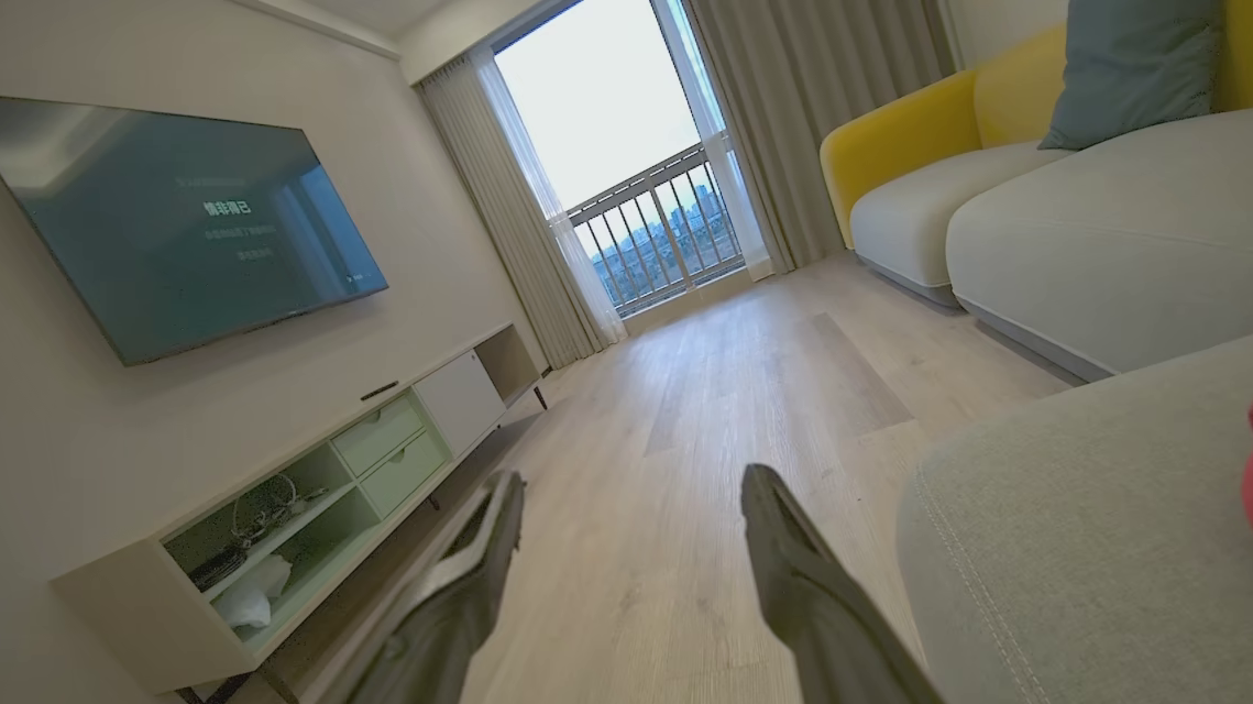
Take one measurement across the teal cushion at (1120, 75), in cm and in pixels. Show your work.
Real span ≈ 33.3 cm
Endpoints: (1064, 75), (1213, 75)
Span in pixels = 1213 − 1064 = 149 px
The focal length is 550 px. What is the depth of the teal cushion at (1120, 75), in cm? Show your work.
Depth = focal length × real span / span in pixels = 550 × 33.3 / 149 = 122.9 cm
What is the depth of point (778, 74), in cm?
312.7
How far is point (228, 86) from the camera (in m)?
2.064
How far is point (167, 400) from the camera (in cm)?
149.0
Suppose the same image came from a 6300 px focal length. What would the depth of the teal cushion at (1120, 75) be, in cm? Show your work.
Depth = focal length × real span / span in pixels = 6300 × 33.3 / 149 = 1408.0 cm
